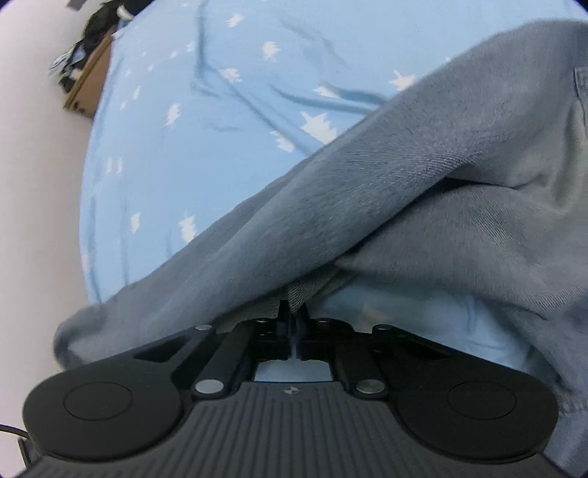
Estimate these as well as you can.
Is the surface at (360, 352) nearer the camera than the surface at (347, 446), or is it the reverse?
The surface at (347, 446) is the nearer one.
the surface at (380, 117) vs the surface at (149, 132), which is further away
Probably the surface at (149, 132).
What's the depth to the surface at (296, 264)? A rough figure will do.
About 0.11 metres.
